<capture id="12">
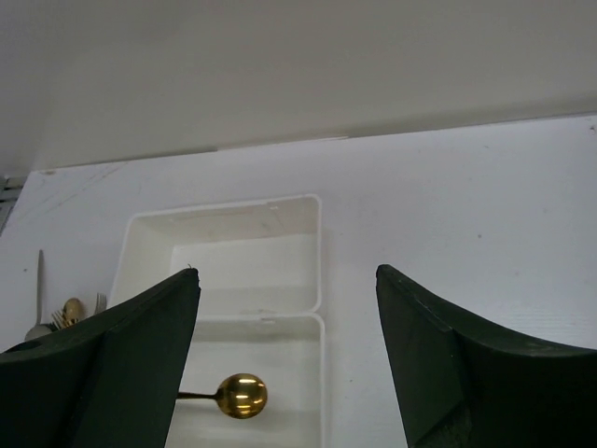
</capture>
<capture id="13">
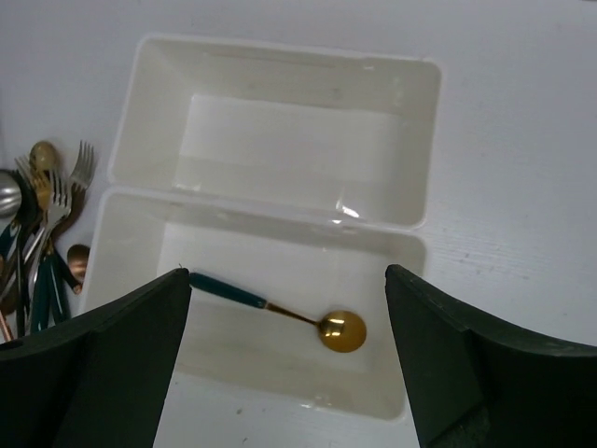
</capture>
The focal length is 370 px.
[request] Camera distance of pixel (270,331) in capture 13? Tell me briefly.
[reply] The camera is 36.4 cm from pixel (270,331) in capture 13.
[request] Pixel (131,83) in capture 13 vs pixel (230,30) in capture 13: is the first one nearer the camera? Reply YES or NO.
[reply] YES
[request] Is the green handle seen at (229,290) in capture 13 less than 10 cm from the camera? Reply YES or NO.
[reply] NO
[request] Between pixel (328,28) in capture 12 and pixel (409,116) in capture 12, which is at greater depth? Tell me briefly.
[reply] Looks like pixel (409,116) in capture 12.
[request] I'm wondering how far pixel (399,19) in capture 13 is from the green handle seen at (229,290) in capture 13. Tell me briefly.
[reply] Around 34.1 cm, point to point.
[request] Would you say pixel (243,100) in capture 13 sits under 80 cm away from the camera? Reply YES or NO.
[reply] YES
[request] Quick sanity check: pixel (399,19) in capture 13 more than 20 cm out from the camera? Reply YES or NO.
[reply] YES
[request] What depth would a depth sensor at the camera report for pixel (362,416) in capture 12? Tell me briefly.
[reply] About 40.4 cm.
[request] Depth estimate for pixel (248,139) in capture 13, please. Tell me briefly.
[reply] It's about 39.4 cm away.
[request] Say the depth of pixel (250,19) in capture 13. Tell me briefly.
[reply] Looks like 41.7 cm.
